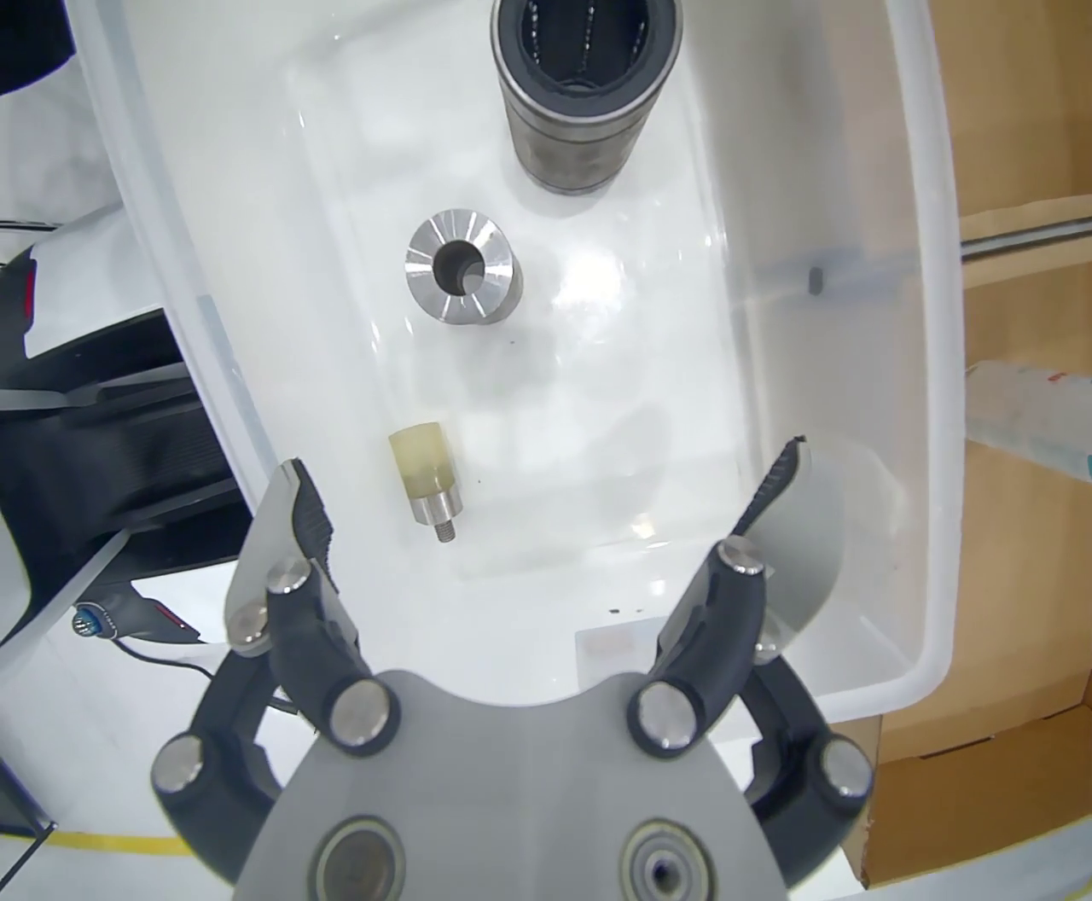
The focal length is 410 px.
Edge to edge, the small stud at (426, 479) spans 1.0 inches.
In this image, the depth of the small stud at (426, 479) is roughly 8.0 inches.
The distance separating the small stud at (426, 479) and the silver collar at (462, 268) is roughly 4.0 inches.
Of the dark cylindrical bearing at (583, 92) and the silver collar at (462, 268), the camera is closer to the dark cylindrical bearing.
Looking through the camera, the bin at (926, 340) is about 3.7 inches away.
